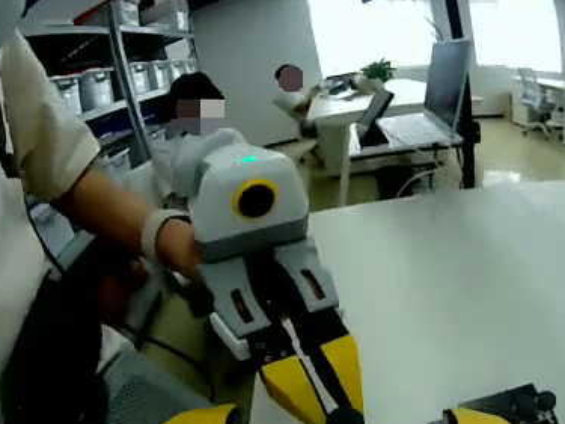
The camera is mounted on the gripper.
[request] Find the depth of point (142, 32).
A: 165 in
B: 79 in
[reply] B
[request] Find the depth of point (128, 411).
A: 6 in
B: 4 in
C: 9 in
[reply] C
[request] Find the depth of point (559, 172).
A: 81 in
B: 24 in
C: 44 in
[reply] A
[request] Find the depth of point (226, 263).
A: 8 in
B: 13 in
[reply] A
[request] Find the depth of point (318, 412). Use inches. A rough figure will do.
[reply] 5 in
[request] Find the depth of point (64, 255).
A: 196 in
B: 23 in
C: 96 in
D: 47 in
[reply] D
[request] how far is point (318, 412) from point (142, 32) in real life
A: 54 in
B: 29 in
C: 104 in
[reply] C
